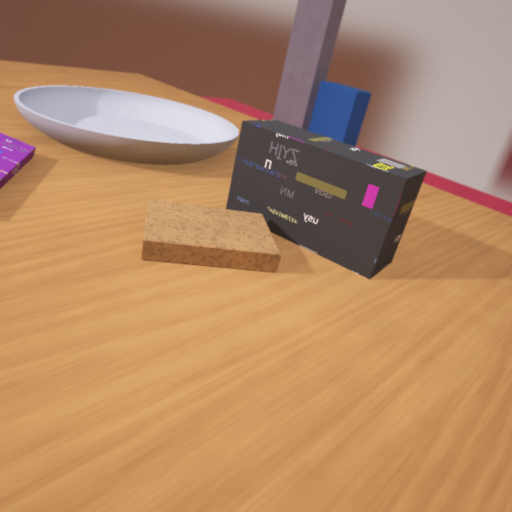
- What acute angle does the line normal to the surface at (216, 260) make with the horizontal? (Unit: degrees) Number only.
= 0
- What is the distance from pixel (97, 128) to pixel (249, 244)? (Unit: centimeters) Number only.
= 29.3
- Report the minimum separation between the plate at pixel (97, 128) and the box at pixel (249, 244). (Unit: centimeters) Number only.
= 9.4
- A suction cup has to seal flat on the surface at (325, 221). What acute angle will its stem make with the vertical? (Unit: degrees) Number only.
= 90
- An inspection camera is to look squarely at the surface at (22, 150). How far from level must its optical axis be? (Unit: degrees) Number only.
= 73
